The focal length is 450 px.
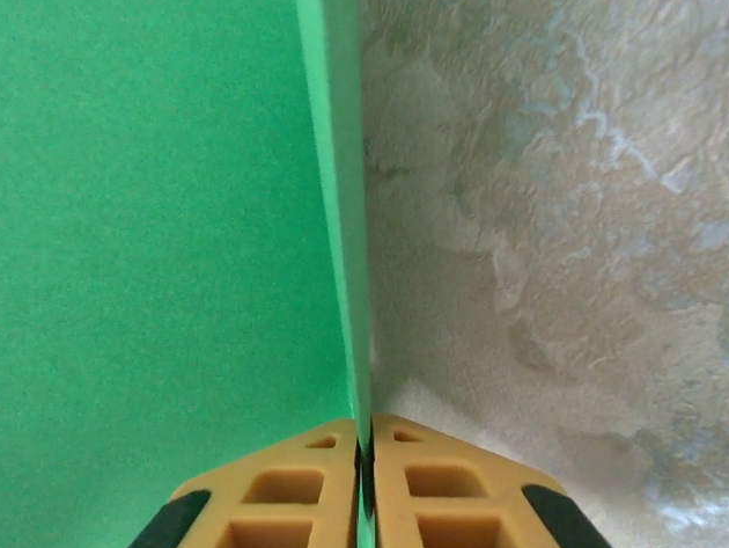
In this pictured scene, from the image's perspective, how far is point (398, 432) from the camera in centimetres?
8.3

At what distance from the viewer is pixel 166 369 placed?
113 millimetres

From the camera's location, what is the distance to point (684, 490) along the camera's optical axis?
7.5 cm

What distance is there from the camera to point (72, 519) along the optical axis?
0.425 feet

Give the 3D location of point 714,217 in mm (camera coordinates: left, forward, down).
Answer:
(-48, 61, -8)

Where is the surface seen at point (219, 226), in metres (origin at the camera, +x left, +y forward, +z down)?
(0.033, 0.102, -0.011)

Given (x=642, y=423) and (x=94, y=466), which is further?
(x=94, y=466)

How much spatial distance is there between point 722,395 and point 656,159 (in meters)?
0.036

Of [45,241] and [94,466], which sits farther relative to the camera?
[94,466]

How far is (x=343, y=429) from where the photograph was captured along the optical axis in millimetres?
84

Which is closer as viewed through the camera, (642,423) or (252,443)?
(642,423)

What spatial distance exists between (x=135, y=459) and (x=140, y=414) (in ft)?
0.051

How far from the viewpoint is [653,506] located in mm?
79

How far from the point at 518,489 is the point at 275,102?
0.084 metres

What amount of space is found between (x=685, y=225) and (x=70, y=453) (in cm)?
14.9

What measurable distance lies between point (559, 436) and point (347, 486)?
0.045 metres

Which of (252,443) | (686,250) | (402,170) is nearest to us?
(686,250)

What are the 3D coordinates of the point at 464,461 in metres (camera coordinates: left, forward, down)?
(-0.016, 0.072, 0.030)

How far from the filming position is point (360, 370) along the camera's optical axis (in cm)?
7.8

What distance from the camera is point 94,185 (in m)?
0.097

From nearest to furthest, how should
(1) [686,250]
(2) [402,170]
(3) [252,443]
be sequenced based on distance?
(1) [686,250] → (2) [402,170] → (3) [252,443]

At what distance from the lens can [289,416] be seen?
0.394 ft
